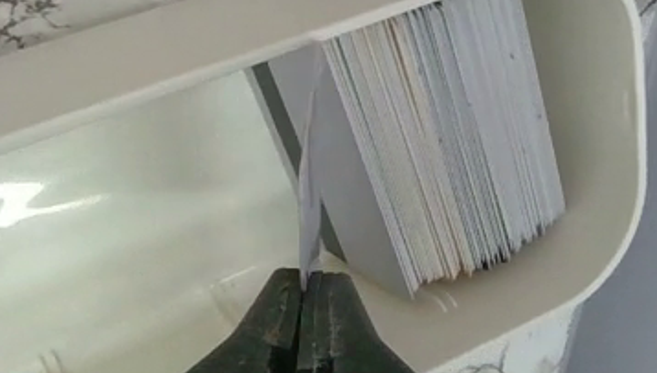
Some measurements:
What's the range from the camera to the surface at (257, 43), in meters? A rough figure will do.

About 0.17 m

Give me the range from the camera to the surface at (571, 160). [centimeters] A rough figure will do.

About 24 cm

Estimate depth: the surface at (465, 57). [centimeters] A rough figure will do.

About 21 cm

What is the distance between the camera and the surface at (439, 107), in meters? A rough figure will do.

About 0.21 m

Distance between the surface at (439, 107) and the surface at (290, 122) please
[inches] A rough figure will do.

About 2 in

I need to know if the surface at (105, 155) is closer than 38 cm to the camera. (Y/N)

Y

